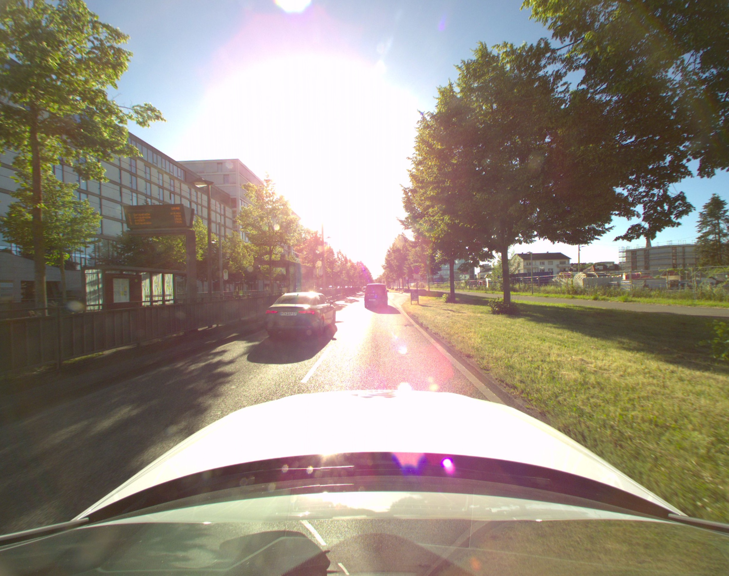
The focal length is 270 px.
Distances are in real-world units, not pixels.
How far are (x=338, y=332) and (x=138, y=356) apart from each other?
538 centimetres

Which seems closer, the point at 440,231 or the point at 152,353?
the point at 152,353

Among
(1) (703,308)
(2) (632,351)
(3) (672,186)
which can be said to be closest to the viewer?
(2) (632,351)

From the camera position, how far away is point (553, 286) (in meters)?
27.6

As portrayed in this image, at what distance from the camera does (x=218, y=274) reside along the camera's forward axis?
53.3 metres

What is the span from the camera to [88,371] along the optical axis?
4.56 meters

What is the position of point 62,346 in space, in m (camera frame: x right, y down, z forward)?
(-4.89, 0.94, 4.35)

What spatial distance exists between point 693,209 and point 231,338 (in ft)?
38.8

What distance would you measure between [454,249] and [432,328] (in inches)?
513

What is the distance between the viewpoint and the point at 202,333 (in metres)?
7.55

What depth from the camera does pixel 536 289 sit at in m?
29.7

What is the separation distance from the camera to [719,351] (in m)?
4.82

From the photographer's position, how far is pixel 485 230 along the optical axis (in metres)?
14.6

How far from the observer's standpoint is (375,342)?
7.49 meters

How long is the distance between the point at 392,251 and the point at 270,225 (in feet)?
130

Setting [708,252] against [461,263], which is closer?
[461,263]

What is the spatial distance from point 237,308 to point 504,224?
12041mm

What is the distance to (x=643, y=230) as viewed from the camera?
272 inches

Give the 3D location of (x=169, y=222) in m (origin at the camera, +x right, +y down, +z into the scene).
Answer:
(-5.55, -1.76, 7.57)

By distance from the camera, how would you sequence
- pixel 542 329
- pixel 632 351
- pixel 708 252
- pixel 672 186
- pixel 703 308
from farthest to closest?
pixel 708 252
pixel 703 308
pixel 542 329
pixel 672 186
pixel 632 351

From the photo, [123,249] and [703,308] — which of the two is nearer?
[703,308]

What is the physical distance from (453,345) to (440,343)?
84cm

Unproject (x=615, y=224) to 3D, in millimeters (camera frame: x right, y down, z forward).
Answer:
(10847, -2673, 12029)
